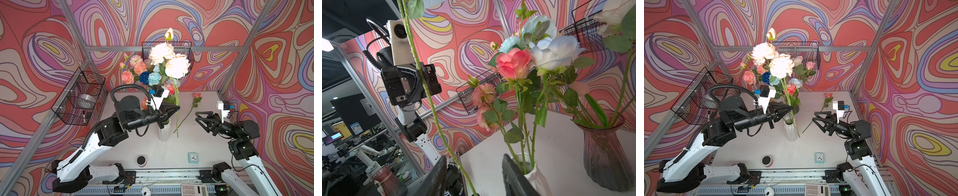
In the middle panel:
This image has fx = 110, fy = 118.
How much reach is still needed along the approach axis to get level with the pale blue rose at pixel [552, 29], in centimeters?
21.7

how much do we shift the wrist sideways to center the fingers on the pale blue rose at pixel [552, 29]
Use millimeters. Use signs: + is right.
180

